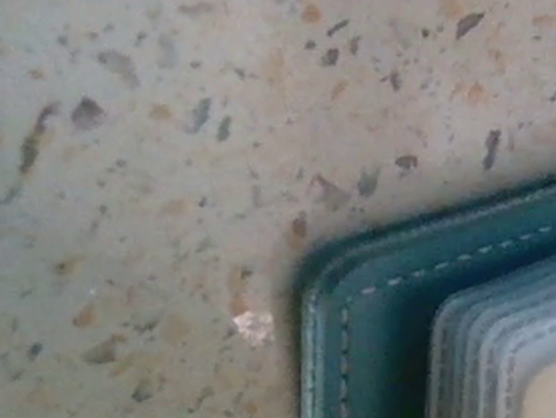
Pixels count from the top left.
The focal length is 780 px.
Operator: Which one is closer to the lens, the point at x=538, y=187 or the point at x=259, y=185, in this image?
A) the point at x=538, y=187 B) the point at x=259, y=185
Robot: B)
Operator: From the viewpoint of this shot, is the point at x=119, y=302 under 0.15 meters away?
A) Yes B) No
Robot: A)
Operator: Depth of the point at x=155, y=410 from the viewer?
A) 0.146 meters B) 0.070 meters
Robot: B)
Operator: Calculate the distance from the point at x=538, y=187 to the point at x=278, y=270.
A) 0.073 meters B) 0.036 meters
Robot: B)
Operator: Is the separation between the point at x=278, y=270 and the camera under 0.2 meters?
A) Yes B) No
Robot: A)
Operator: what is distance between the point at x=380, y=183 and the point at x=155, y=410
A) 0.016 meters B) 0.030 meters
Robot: B)
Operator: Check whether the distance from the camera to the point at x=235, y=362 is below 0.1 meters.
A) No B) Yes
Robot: B)
